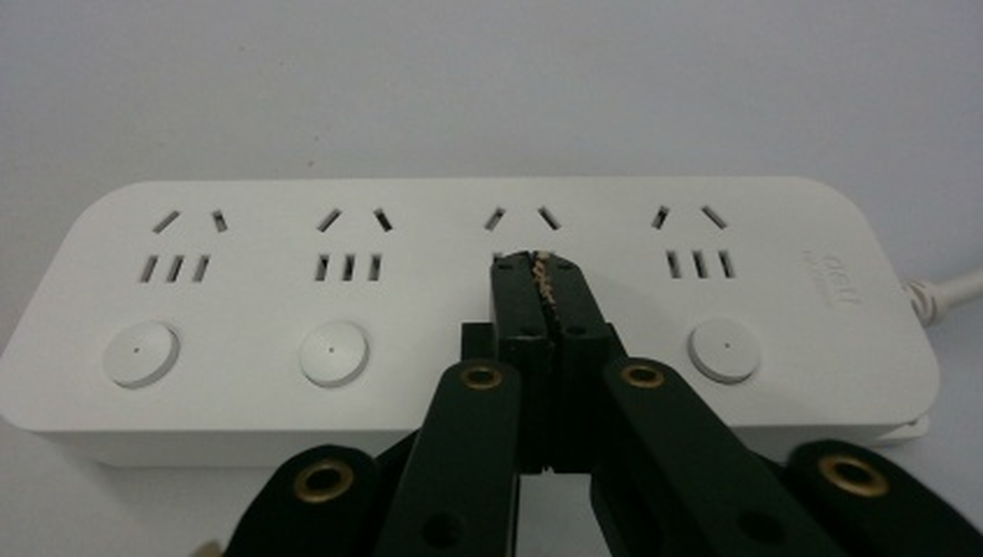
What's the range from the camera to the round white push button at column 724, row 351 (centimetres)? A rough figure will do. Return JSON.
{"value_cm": 11}
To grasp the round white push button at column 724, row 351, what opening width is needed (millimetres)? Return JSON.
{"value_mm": 15}
